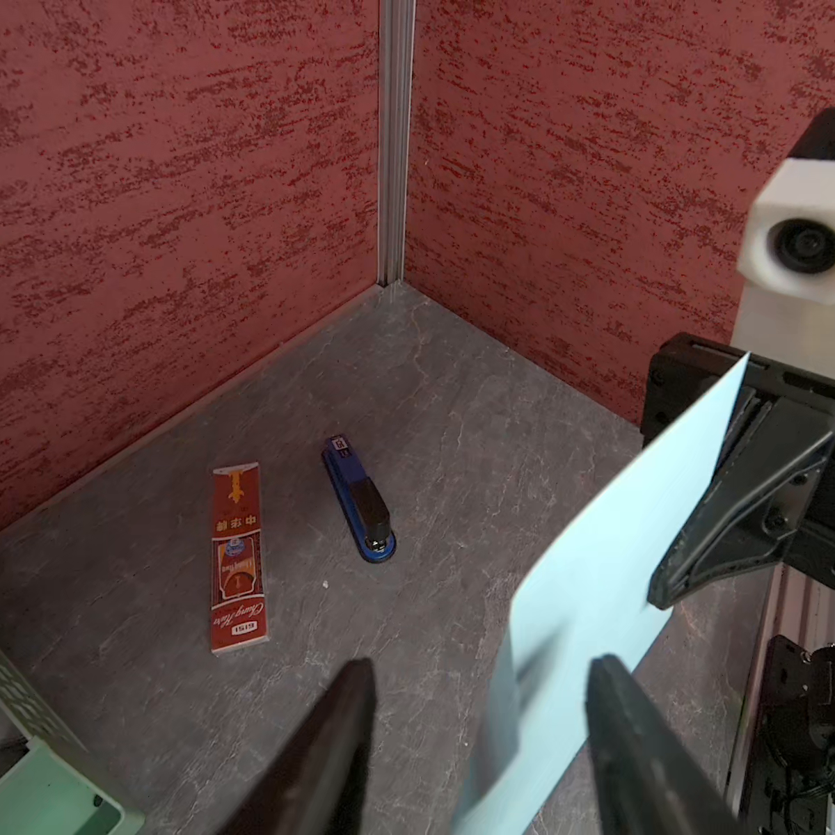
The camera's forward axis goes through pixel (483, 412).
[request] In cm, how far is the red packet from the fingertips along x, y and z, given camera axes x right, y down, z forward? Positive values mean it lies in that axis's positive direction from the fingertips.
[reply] (-23.2, 14.0, 35.2)
